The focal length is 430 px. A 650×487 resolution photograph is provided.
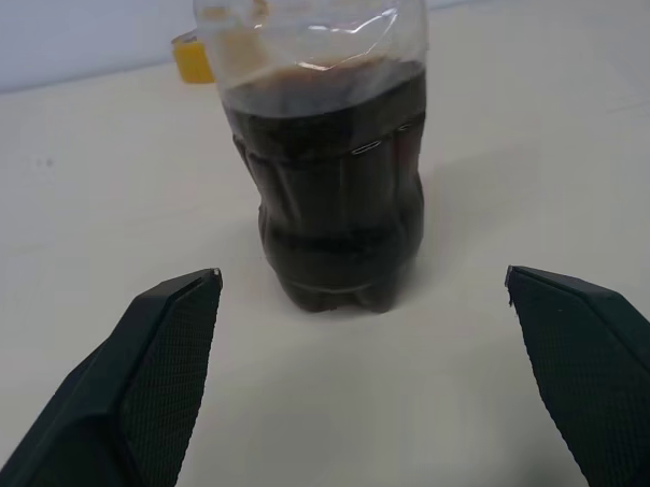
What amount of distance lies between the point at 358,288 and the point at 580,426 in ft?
0.29

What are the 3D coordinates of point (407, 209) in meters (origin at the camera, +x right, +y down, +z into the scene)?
(0.030, -0.013, 0.154)

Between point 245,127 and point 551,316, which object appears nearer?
point 551,316

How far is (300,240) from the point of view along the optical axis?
14.6cm

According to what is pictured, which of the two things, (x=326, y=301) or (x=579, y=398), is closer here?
(x=579, y=398)

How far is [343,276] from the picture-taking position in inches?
5.89

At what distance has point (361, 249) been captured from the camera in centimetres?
14.6

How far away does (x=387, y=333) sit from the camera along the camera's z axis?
0.16m

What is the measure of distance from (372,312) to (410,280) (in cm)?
2.3

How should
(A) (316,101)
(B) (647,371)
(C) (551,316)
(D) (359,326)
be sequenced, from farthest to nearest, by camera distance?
1. (D) (359,326)
2. (A) (316,101)
3. (C) (551,316)
4. (B) (647,371)

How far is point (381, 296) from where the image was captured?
161mm

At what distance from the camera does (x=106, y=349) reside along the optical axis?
2.55 inches

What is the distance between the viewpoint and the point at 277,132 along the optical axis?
0.12 metres

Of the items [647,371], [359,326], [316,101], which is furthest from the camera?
[359,326]

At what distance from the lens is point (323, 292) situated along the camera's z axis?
159 millimetres

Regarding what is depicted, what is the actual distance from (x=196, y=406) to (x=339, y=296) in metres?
0.09

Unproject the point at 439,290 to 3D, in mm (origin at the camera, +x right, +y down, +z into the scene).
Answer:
(47, 19, 172)

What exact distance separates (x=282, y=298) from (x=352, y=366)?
47mm

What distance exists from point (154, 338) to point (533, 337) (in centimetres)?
7.7

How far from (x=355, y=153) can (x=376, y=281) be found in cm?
5.1

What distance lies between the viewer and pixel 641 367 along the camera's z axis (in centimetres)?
6.0

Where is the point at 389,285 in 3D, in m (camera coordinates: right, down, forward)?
(0.025, 0.016, 0.161)
